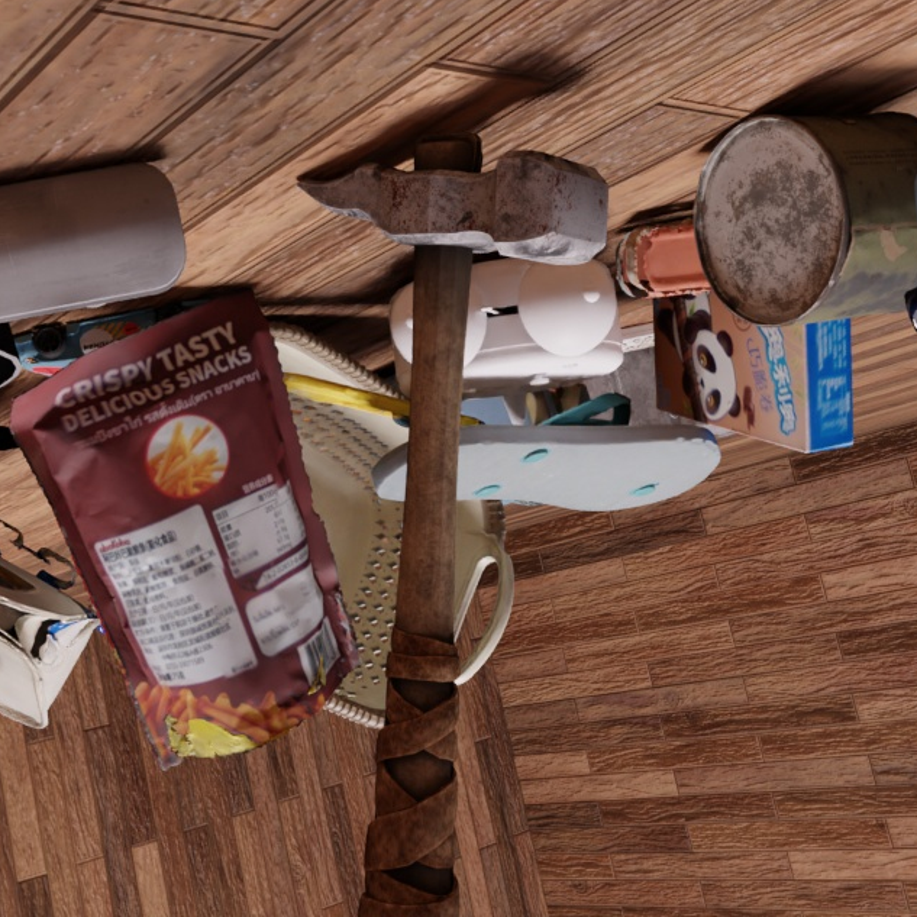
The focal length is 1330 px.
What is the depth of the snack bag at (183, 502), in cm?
64.1
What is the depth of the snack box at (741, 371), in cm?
76.8
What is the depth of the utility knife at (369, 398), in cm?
73.1
